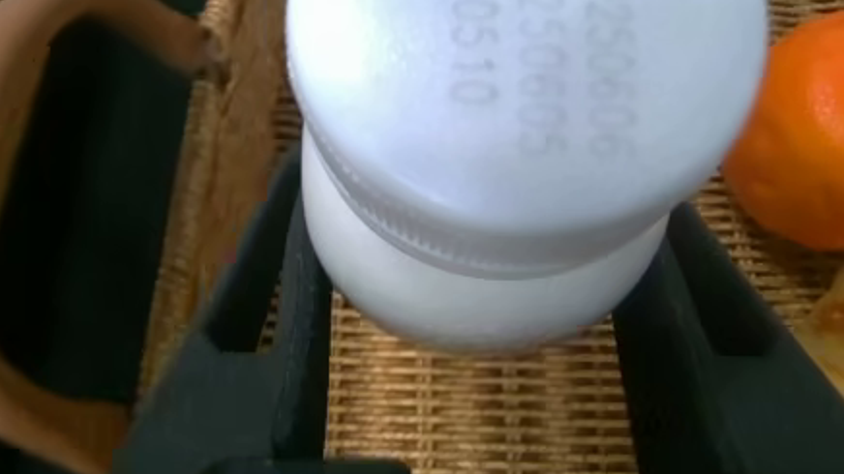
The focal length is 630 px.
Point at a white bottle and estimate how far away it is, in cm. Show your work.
Pixel: (527, 35)
Edges: (295, 89), (755, 89)
Size in pixels = 755 - 295 = 460 px
Physical size ≈ 4.8 cm
Distance from the camera = focal length × physical size / size in pixels = 630 × 4.8 / 460 = 6.6 cm
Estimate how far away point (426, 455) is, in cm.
20.6
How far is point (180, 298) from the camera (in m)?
0.160
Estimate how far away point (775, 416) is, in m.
0.082
